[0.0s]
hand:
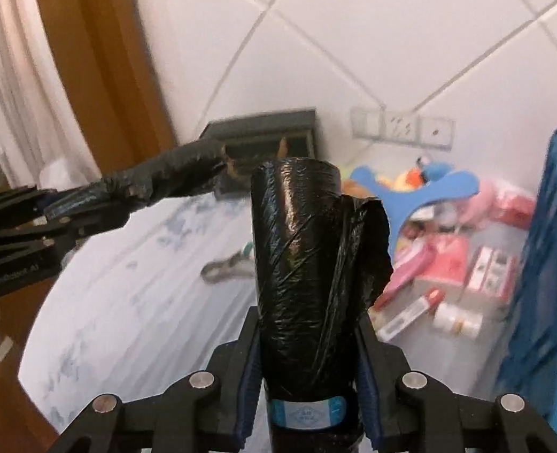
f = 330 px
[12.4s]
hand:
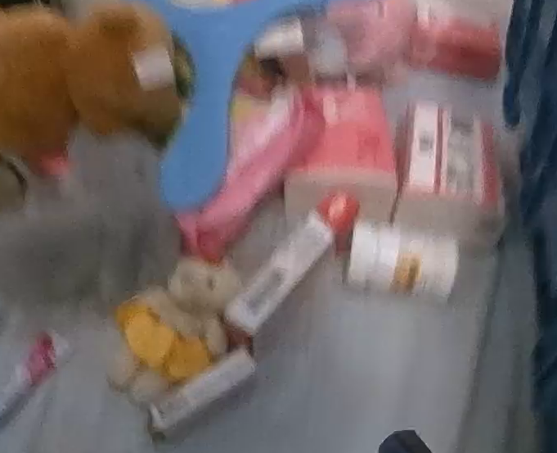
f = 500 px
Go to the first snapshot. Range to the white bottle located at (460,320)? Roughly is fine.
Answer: 45 centimetres, roughly.
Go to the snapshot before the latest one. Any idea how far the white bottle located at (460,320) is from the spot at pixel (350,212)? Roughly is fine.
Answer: Roughly 46 centimetres in a straight line.
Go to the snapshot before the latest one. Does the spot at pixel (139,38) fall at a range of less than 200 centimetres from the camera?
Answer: Yes.
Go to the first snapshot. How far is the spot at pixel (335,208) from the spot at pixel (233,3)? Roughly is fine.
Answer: Roughly 68 centimetres in a straight line.
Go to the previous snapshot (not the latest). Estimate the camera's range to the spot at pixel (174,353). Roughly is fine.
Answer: It's roughly 53 centimetres from the lens.
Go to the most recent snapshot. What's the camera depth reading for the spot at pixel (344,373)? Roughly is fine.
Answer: Looks like 33 centimetres.
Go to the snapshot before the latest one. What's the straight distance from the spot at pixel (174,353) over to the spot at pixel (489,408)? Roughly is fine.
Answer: I'd say 56 centimetres.
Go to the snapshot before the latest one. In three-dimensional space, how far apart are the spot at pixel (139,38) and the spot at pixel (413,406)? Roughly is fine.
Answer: Around 99 centimetres, point to point.
